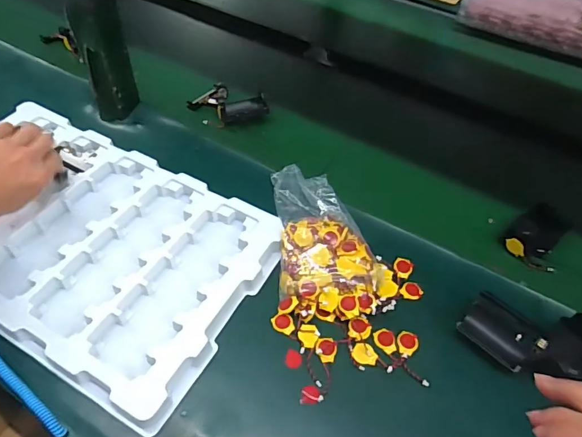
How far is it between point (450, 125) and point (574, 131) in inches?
13.11

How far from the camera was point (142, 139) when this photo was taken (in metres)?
0.583

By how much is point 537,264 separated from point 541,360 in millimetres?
146

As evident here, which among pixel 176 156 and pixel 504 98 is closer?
pixel 176 156

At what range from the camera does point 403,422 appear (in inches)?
14.96

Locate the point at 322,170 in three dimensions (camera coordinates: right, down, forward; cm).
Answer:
(4.2, -6.5, 57.3)

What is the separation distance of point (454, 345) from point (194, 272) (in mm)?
280

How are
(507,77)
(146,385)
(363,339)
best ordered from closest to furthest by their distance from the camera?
1. (146,385)
2. (363,339)
3. (507,77)

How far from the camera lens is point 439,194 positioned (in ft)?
1.994

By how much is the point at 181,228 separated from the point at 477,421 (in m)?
0.345

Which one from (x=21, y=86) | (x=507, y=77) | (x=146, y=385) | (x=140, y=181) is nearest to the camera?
(x=146, y=385)

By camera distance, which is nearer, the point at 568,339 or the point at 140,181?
the point at 568,339

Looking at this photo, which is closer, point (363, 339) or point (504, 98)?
point (363, 339)

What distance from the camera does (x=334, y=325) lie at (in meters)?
0.430

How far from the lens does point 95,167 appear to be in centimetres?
53.4

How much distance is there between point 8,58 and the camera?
679mm

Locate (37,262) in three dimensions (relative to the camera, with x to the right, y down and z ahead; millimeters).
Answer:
(-279, 49, 477)

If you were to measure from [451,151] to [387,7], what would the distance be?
0.471 meters

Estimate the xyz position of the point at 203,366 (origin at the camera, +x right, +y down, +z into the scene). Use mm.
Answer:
(-82, 138, 404)

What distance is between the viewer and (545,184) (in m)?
1.153

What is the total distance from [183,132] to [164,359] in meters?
0.329

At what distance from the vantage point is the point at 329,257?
445 mm

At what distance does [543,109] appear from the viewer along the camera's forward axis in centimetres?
108.6
